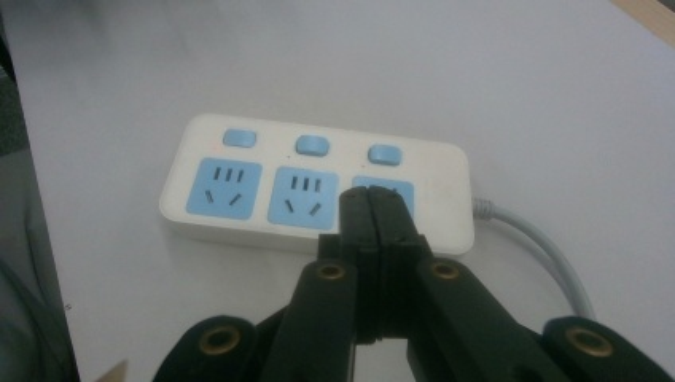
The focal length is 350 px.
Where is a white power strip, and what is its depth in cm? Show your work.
Position in the image: (261, 175)
Opposite edges: (312, 254), (327, 127)
Size in the image = sqrt((327 - 312)^2 + (254 - 127)^2) = 128 px
Actual size ≈ 7.4 cm
Depth = focal length * actual size / size in the image = 350 * 7.4 / 128 = 20.2 cm
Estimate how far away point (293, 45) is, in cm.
27.6
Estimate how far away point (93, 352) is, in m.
0.170
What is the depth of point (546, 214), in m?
0.226
